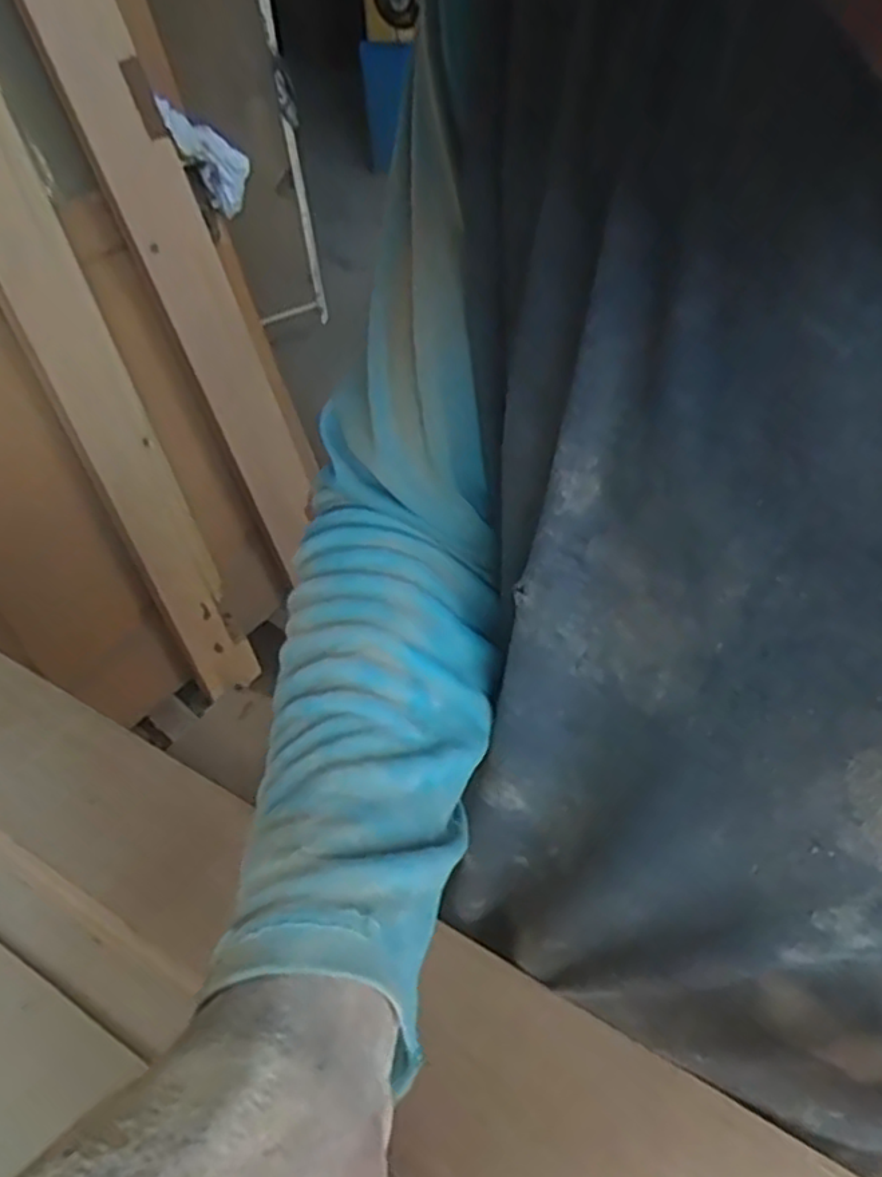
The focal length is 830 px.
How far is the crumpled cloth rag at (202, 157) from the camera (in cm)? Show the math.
Edges: (157, 94), (236, 216)
Physical span ≈ 26.0 cm
Span in the image = √((236 - 157)² + (216 - 94)²) = 145 px
Depth = focal length × physical span / span in the image = 830 × 26.0 / 145 = 148.8 cm
